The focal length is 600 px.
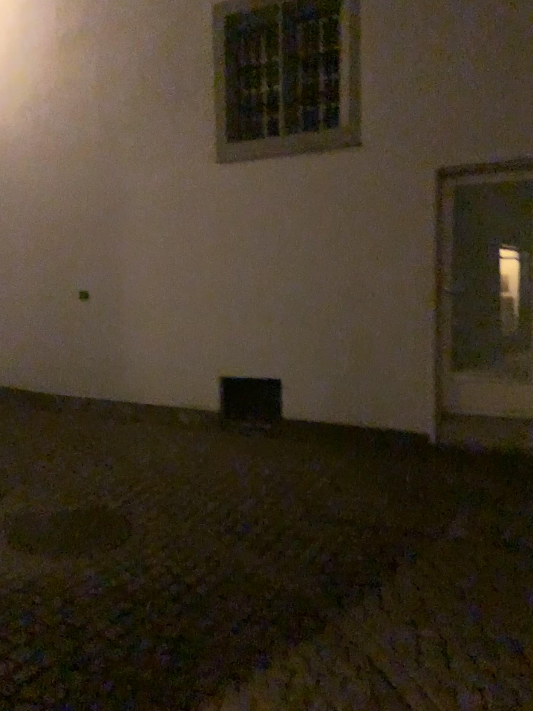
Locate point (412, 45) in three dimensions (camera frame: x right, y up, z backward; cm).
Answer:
(107, 227, -437)

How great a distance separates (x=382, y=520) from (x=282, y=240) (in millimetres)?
2420

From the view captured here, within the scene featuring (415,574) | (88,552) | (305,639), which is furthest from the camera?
(88,552)

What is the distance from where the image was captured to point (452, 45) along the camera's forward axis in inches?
167

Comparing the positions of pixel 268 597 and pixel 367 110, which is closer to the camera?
pixel 268 597

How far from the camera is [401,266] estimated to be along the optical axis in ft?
15.0

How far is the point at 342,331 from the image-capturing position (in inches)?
190

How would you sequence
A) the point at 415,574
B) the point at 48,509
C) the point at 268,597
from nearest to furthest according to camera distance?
the point at 268,597 < the point at 415,574 < the point at 48,509

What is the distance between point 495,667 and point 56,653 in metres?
1.67

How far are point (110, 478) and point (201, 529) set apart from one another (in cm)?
105

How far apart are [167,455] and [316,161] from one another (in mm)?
2610

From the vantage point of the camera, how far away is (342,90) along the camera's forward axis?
4654mm

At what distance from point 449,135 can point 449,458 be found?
92.2 inches

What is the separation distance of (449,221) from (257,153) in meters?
1.64

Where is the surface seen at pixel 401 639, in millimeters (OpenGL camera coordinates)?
(556, -1168, -2495)

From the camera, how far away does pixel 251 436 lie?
4.97 meters

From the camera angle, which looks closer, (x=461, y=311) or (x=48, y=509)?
(x=48, y=509)

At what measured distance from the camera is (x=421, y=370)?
15.1 ft

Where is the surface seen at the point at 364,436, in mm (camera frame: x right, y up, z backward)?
(786, -642, -4814)

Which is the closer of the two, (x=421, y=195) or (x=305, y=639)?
(x=305, y=639)

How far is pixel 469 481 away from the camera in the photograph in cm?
408

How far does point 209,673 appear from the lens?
2.23m

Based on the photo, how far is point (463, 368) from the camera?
15.4 ft
